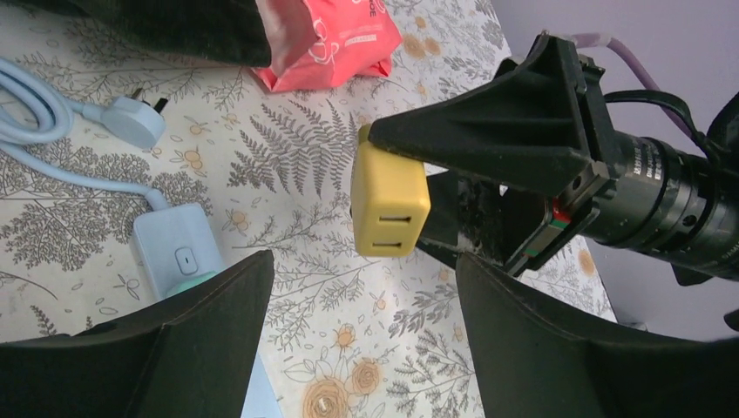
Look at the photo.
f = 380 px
Input: I'd like the distance from the camera to the point at (67, 227).
Output: 237 mm
Input: Ranking the point at (389, 342) and the point at (421, 48) by distance from the camera, which comes out farther?
Output: the point at (421, 48)
Input: depth of the point at (291, 237) relative to the point at (667, 241), how much more
Output: 141 mm
Input: I need to know which is nearer the camera, the point at (306, 57) or the point at (548, 222).
Output: the point at (548, 222)
